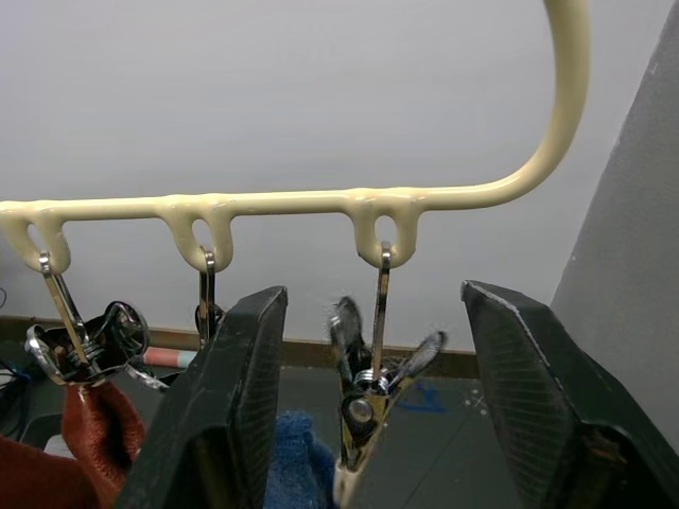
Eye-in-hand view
**Depth reading at pixel [273, 305]?
[A] 5 cm
[B] 9 cm**
B

**Estimate the camera's range to pixel [595, 207].
[A] 345 cm
[B] 79 cm
[C] 722 cm
[D] 165 cm**
B

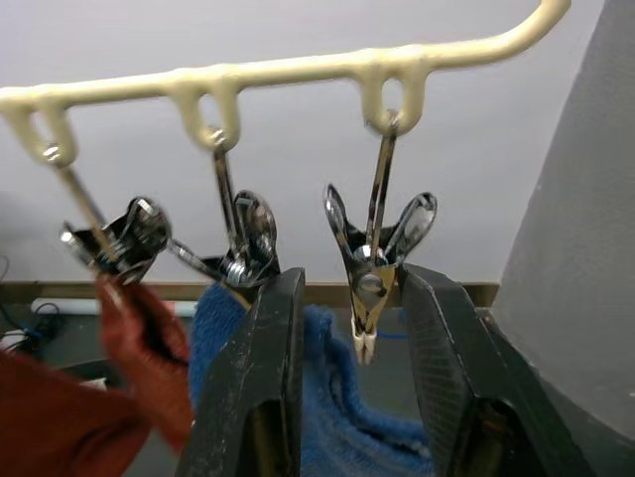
**Depth reading at pixel [389, 452]?
[A] 30 cm
[B] 10 cm
[C] 18 cm**
B

**Estimate the camera's range to the empty metal clip at [369, 273].
[A] 10 cm
[B] 18 cm**
A

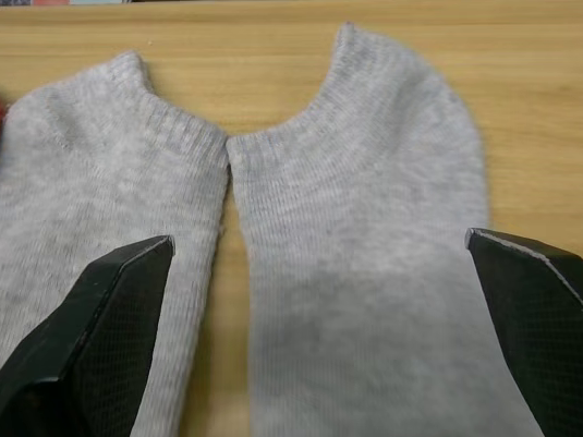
**Depth reading at pixel [225, 69]?
[A] 12 cm
[B] 8 cm
[C] 18 cm
[D] 28 cm**
C

**Estimate the camera's range to the outer grey sock at [373, 268].
[A] 30 cm
[B] 9 cm
[C] 20 cm
[D] 14 cm**
D

